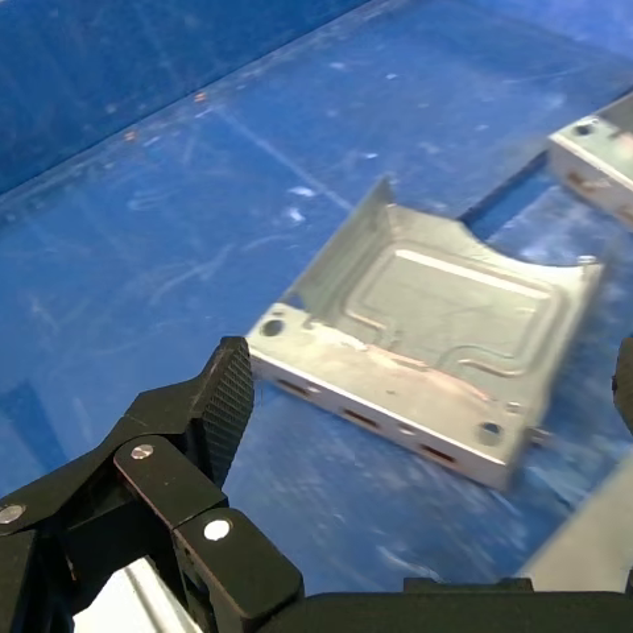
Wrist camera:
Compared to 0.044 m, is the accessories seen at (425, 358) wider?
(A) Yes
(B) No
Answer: A
